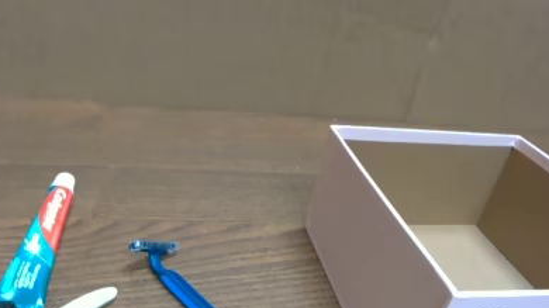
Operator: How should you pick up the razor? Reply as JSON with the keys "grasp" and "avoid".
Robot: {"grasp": "the handle", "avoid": "the blade head"}
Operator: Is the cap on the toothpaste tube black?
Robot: No, it's white.
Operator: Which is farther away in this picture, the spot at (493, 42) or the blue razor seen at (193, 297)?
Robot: Probably the spot at (493, 42).
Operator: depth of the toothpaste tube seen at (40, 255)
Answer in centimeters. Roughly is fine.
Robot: About 31 cm.
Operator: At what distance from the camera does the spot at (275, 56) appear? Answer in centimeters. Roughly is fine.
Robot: Roughly 60 cm.
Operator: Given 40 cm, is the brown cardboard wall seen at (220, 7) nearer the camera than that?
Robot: nope
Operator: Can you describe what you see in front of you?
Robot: A toothpaste tube and a blue razor lie on a brown wood-grain surface, with part of a pale object at the bottom edge. To the right is an open, empty pale box. A plain brown backdrop stands behind everything.
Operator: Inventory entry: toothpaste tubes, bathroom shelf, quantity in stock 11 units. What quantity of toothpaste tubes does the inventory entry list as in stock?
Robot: 11 units
